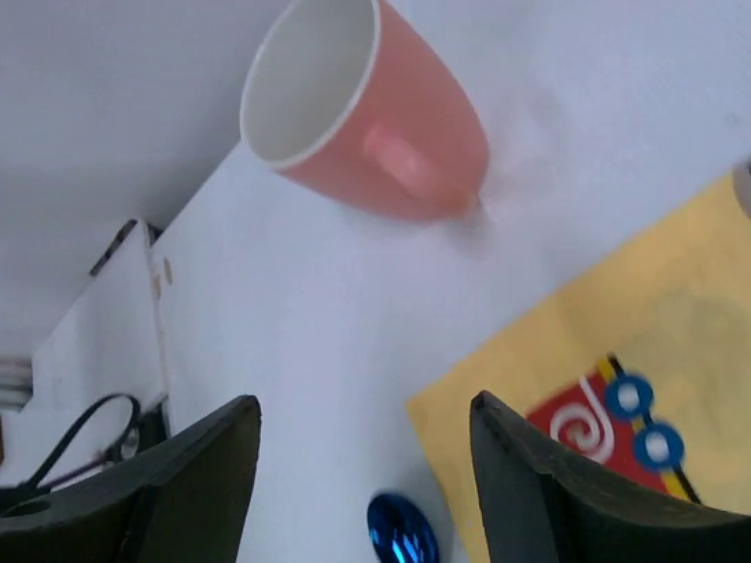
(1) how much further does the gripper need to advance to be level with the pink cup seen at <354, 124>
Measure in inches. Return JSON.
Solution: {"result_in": 4.2}
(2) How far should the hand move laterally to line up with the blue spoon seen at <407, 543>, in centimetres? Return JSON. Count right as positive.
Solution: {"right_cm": 1.6}
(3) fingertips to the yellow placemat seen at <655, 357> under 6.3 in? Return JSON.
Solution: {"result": true}
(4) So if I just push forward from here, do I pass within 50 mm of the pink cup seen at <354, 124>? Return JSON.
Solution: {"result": true}
